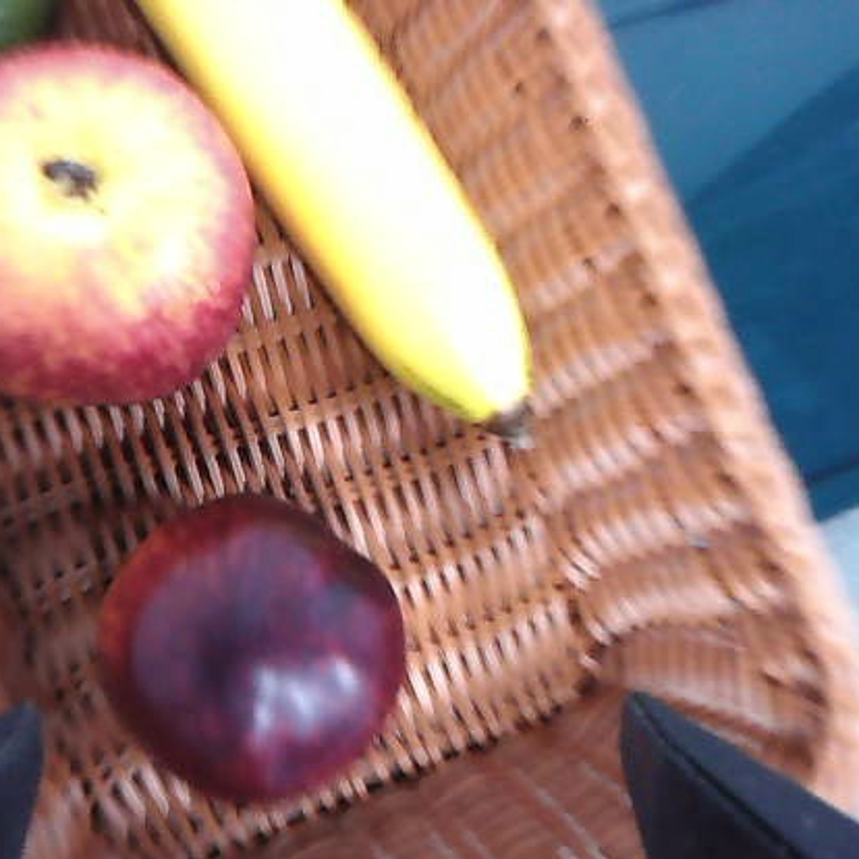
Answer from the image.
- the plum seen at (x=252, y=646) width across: 0.059 m
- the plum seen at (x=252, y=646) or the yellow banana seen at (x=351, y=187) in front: The plum
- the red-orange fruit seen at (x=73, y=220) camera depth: 0.171 m
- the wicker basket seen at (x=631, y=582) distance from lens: 0.227 m
